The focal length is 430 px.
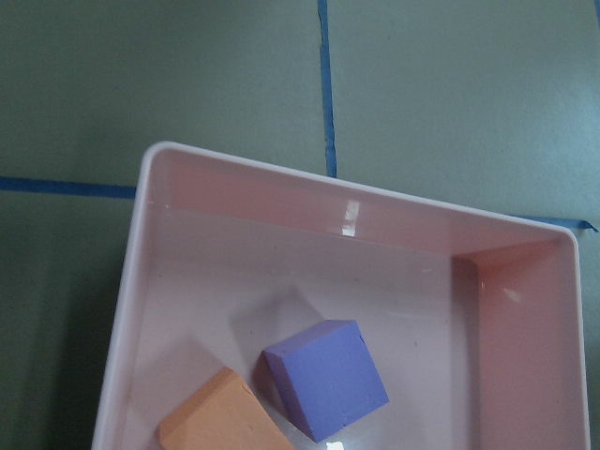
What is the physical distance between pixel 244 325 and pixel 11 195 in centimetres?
20.2

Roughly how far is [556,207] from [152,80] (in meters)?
0.449

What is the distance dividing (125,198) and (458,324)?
319 mm

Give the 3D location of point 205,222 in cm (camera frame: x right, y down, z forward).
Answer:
(-7.7, -0.3, 35.6)

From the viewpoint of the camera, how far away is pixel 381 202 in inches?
12.34

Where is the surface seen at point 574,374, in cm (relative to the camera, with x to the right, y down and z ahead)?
(21.1, 11.4, 33.3)

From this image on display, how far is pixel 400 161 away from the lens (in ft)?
1.455

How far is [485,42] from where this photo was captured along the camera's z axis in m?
0.521

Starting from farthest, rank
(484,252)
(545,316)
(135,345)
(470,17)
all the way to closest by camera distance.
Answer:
(470,17)
(484,252)
(545,316)
(135,345)

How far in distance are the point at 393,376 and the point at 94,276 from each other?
0.259 meters

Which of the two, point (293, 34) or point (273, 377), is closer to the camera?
point (273, 377)

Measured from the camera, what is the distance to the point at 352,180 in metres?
0.419

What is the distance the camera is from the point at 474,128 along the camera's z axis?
485 millimetres

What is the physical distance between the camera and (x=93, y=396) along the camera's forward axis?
0.312m

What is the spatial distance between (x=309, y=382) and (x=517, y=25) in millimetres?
516

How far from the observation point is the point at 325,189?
0.983ft

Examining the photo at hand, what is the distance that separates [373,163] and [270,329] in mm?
193

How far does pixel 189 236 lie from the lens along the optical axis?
1.146 feet

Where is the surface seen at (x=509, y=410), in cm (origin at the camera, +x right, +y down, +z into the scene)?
(18.1, 15.8, 37.4)

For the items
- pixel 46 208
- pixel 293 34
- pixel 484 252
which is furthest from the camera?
pixel 293 34

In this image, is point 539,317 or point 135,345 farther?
point 539,317

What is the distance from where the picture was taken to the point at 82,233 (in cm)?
33.5

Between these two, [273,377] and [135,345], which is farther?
[273,377]
